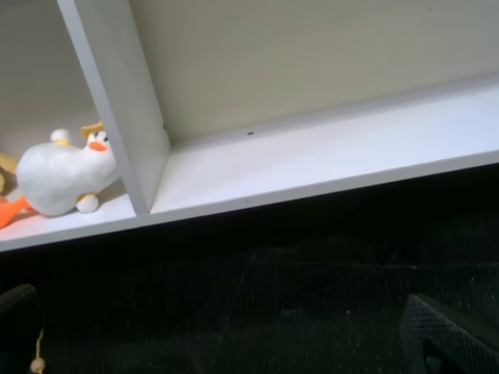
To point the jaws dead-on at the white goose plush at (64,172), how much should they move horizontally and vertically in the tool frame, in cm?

14.0 cm to the left, then 6.9 cm down

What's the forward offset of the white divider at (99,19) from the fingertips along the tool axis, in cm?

23.9 cm

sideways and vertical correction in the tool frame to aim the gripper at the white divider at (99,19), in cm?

9.1 cm to the left, then 6.6 cm up

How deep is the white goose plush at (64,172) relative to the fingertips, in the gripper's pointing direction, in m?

0.225 m

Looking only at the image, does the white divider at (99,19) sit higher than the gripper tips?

yes

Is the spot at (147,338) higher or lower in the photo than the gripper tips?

lower

